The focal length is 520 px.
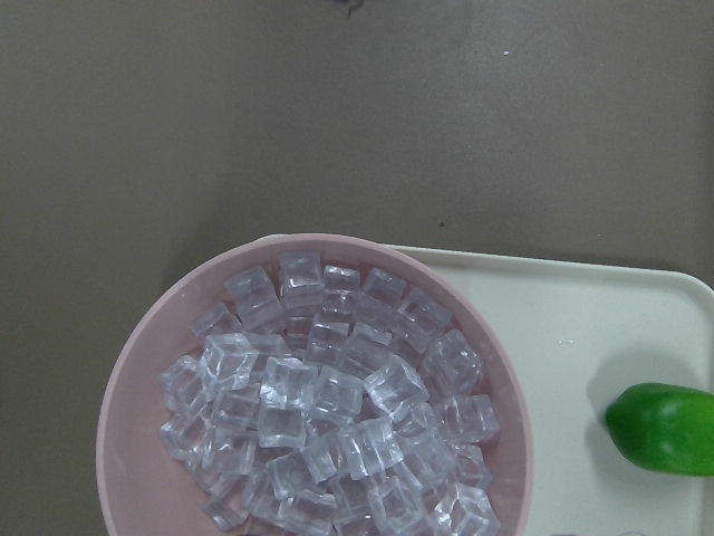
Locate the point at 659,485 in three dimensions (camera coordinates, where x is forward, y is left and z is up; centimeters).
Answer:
(31.4, -18.4, -13.4)

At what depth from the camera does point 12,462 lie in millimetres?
345

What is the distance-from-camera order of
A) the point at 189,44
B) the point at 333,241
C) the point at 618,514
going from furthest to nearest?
the point at 189,44 > the point at 618,514 > the point at 333,241

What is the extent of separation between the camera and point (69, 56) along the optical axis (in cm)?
36.6

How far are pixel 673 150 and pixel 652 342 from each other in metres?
0.12

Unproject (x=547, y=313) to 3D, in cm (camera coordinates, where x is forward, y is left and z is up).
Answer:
(32.8, -12.0, -3.0)

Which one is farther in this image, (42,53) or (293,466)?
(42,53)

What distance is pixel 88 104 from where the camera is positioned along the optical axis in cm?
36.2

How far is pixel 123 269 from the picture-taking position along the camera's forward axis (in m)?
0.35

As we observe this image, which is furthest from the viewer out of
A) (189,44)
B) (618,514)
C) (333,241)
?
(189,44)

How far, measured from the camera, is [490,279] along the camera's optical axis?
1.091 feet

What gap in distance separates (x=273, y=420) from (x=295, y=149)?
7.01 inches

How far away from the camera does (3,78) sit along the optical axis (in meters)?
0.37

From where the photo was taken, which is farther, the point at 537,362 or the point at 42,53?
the point at 42,53

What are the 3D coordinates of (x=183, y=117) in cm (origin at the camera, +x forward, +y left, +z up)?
(35.6, 12.1, 10.3)

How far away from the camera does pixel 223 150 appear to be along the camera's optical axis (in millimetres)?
353

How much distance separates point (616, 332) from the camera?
0.32 metres

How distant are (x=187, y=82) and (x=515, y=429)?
0.30m

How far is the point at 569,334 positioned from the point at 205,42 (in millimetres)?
313

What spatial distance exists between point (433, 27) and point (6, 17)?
1.012 ft

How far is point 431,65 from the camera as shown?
1.143 feet

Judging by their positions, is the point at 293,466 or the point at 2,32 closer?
the point at 293,466
